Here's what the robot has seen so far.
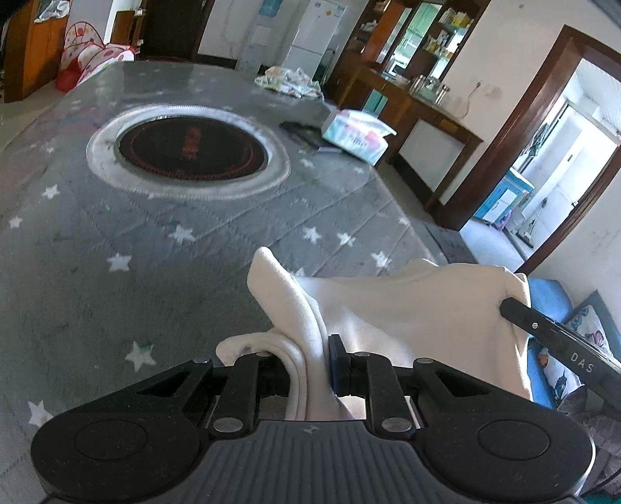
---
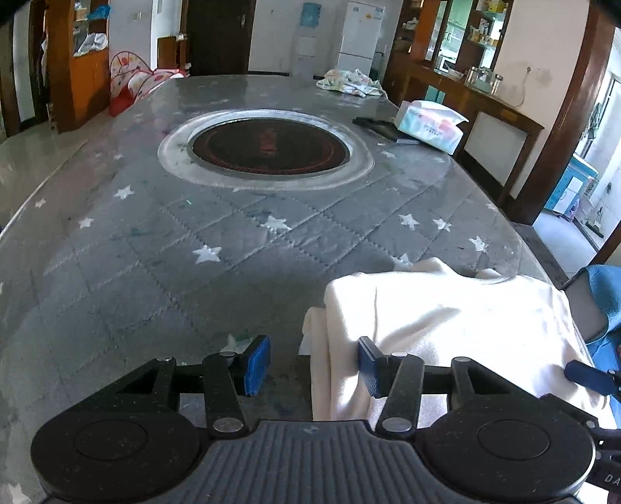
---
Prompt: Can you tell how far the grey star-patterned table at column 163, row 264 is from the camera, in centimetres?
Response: ~20.7 centimetres

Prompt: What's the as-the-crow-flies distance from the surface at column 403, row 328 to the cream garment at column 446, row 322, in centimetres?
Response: ~3.3 centimetres

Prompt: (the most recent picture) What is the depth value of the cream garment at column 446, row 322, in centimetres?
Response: ~17.5 centimetres

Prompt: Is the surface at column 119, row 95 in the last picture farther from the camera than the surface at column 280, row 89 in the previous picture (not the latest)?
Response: yes

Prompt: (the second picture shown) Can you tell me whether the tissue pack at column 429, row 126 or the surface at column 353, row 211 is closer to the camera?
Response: the surface at column 353, row 211

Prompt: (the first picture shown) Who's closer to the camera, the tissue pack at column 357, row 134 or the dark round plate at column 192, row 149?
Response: the dark round plate

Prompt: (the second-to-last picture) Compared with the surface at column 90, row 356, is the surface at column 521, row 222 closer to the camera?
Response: no

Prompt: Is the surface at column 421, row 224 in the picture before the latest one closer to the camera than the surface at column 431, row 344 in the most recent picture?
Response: no

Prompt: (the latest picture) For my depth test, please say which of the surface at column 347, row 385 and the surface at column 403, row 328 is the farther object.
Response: the surface at column 403, row 328

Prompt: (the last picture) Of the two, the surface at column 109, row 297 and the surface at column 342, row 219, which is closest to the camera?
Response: the surface at column 109, row 297

